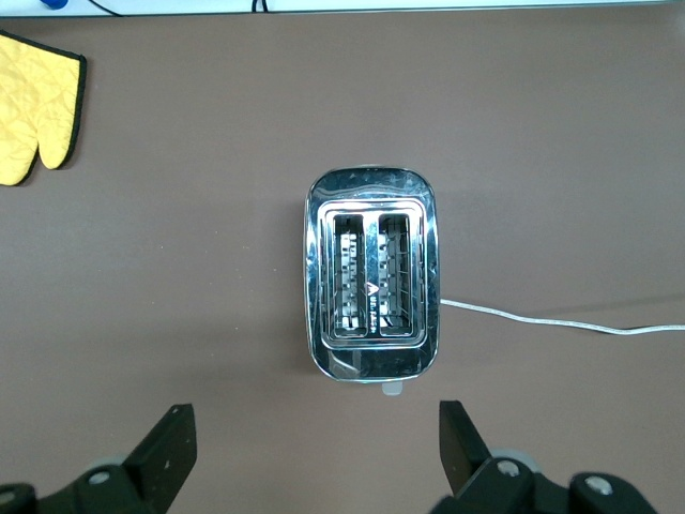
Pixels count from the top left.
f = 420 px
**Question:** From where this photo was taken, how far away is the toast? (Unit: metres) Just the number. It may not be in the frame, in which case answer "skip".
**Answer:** skip

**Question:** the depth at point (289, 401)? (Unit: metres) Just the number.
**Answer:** 0.66

